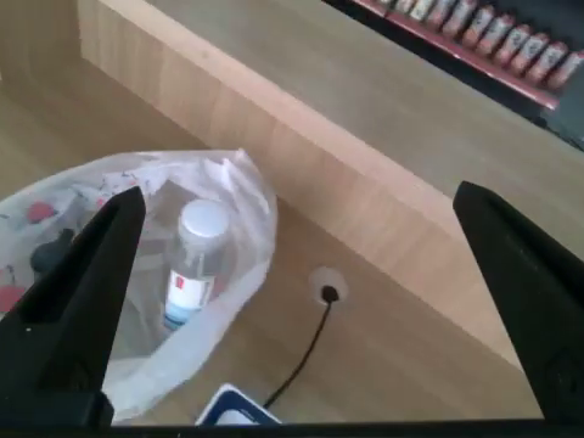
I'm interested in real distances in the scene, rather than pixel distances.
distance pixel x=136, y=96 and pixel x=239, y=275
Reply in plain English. It's about 0.370 m.
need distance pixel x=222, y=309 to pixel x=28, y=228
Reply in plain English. About 0.204 m, straight-line.
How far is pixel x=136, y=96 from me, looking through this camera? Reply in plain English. Looks like 0.577 m.
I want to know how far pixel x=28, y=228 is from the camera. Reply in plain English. Around 0.362 m.
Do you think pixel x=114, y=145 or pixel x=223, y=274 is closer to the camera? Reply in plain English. I'd say pixel x=223, y=274.
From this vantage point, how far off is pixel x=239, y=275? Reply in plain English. I'd estimate 0.359 m.
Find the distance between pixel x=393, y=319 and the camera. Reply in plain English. Around 0.479 m.
